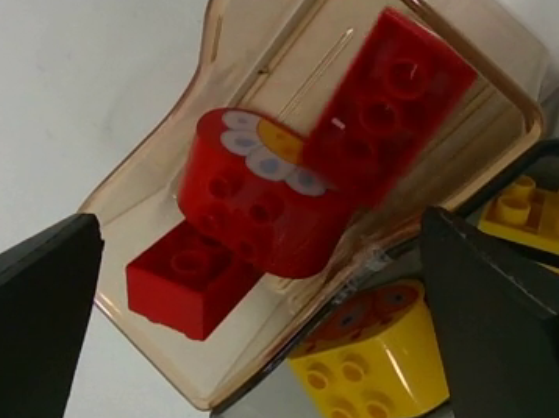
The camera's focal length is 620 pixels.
Input: Should a hand pushing the red lego at (408, 80) toward the gripper rest on its left side, camera's view?
Output: no
Input: Turning the image 90 degrees counterclockwise, in which half would the yellow lego brick at (369, 368) land, bottom or top?
Output: top
